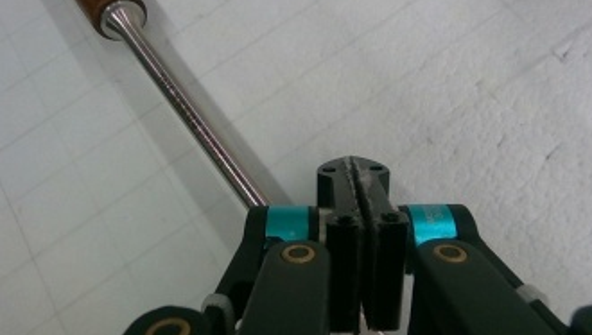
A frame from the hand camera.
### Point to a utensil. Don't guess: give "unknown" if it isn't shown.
(178, 97)

